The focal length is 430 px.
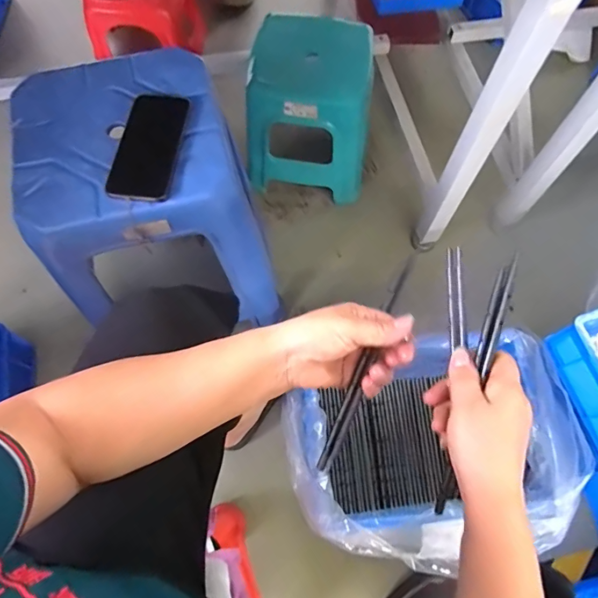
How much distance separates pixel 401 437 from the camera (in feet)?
2.554

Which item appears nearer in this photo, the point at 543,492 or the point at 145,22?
the point at 543,492

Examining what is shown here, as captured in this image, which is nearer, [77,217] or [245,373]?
[245,373]

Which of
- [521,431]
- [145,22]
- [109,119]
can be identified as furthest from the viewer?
[145,22]

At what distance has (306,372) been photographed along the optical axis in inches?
14.84

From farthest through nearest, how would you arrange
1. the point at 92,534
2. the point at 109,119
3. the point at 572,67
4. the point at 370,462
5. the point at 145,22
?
the point at 572,67 → the point at 145,22 → the point at 370,462 → the point at 109,119 → the point at 92,534

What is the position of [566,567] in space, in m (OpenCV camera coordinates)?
(0.479, 0.481, 0.752)

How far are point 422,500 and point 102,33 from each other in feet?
4.004

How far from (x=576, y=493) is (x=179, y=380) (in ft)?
1.993

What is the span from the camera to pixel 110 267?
936 millimetres

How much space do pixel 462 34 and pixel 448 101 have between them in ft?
0.490

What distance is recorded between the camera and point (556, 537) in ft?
2.029

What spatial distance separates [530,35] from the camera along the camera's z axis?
0.516m

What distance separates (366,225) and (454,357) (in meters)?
0.624

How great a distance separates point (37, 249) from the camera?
549 mm

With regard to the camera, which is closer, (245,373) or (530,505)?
(245,373)

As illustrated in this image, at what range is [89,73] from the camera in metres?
0.609

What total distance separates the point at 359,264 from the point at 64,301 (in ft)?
2.148

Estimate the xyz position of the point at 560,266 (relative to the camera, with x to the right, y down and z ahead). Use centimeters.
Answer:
(68.9, -8.3, 112.0)

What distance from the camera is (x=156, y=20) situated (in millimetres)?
1014

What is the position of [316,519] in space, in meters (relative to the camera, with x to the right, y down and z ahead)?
(0.028, 0.354, 0.682)

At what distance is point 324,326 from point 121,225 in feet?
1.050

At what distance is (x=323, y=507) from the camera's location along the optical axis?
26.56 inches
